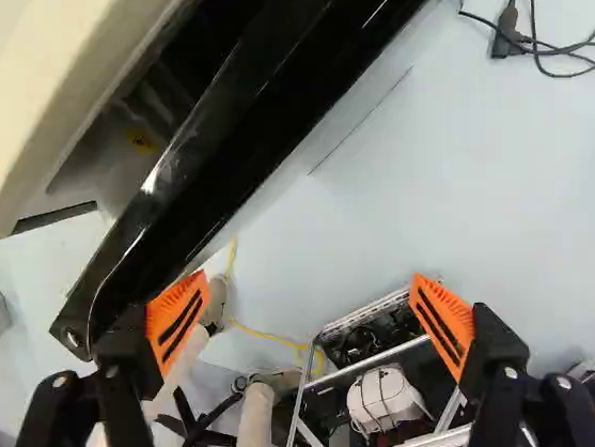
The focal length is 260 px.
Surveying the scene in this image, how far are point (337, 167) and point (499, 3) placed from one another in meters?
0.627

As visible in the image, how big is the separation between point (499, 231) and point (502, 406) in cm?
96.7

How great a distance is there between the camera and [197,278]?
0.168m

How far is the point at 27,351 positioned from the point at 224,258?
1.597 meters

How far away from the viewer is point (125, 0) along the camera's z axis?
0.098 m

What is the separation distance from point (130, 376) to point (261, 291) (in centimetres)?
100.6

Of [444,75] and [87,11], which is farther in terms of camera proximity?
[444,75]

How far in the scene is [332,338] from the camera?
0.982 metres

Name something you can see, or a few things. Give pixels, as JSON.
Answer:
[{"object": "door", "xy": [239, 117]}]

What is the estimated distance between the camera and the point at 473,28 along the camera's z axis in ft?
2.264

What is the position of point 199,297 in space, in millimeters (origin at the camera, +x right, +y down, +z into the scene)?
(-64, 49, 170)

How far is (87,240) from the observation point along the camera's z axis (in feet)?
3.842

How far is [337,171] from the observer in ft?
2.866

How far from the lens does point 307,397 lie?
30.66 inches

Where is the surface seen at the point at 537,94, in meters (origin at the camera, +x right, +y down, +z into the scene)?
(0.704, -0.377, 0.704)

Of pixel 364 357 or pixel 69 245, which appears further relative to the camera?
pixel 69 245

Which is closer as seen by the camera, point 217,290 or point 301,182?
point 301,182

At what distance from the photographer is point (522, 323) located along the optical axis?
918 millimetres
